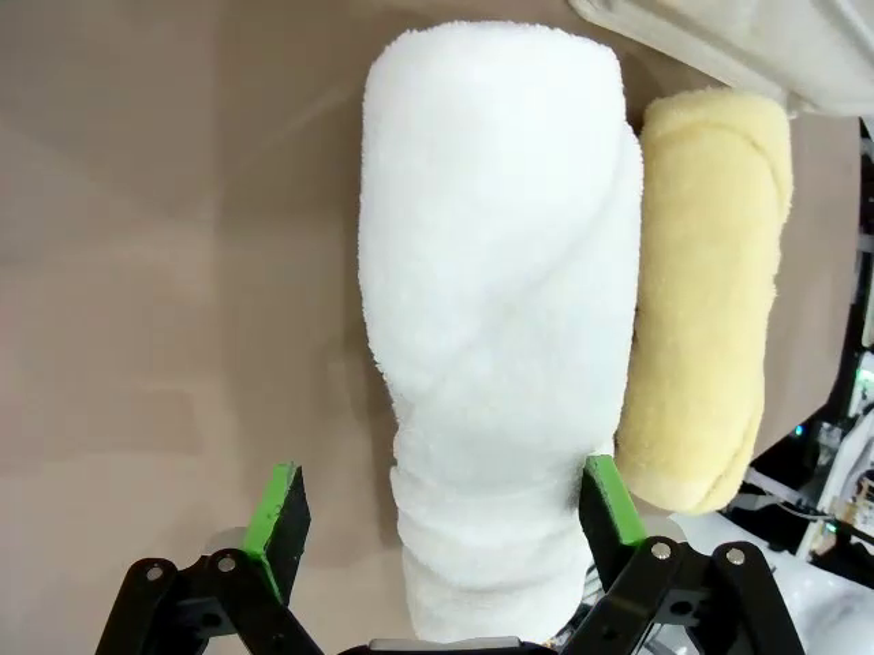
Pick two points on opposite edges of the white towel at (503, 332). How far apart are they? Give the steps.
Physical size ≈ 8.1 cm
Edge pixels: (366, 328), (632, 337)
Size in the image = √((632 − 366)² + (337 − 328)²) = 266 px
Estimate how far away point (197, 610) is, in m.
0.09
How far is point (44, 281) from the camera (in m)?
0.12
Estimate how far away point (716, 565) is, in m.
0.09
